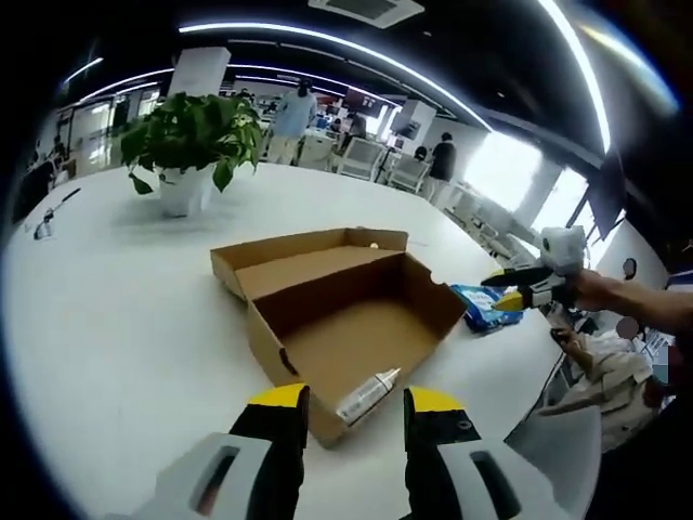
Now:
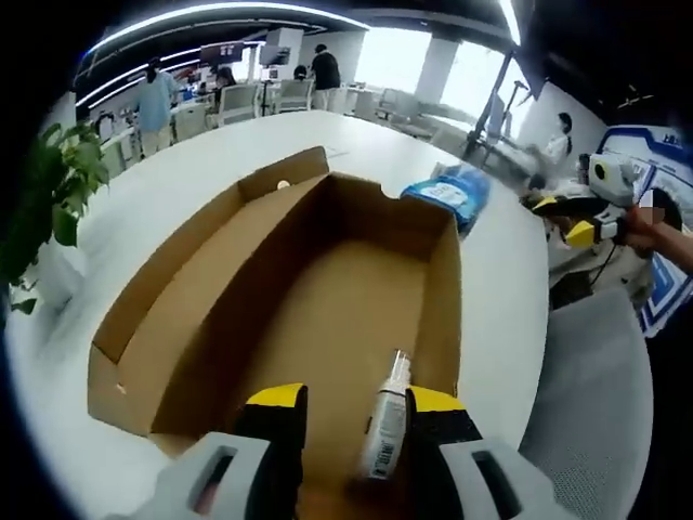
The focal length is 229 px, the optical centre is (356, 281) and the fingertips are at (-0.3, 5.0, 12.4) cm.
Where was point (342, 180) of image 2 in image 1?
[410, 260]
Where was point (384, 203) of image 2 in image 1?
[428, 284]
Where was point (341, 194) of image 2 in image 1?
[406, 268]
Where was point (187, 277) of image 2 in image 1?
[285, 264]
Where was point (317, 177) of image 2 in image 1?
[396, 251]
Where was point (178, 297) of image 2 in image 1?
[276, 269]
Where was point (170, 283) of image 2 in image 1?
[273, 261]
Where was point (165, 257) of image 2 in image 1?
[276, 245]
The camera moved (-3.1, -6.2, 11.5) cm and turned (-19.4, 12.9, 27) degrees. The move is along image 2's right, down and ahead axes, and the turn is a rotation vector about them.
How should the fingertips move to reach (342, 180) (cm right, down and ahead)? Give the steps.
Same point in image 1: (410, 260)
Lens distortion: too large to triangulate
Estimated depth ≈ 24.3 cm
Right of the camera ≈ -1.6 cm
Down from the camera ≈ -11.6 cm
Offset = (right, down, depth) - fingertips = (-1.6, -11.6, 24.3) - (-0.3, 5.0, 12.4) = (-1.3, -16.6, 11.9) cm
Would the fingertips close on that exact spot? no
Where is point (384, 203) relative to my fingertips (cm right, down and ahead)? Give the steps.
Same point in image 1: (428, 284)
Lens distortion: too large to triangulate
Estimated depth ≈ 25.2 cm
Right of the camera ≈ 3.3 cm
Down from the camera ≈ -9.1 cm
Offset = (right, down, depth) - fingertips = (3.3, -9.1, 25.2) - (-0.3, 5.0, 12.4) = (3.6, -14.1, 12.8) cm
Would the fingertips close on that exact spot? no
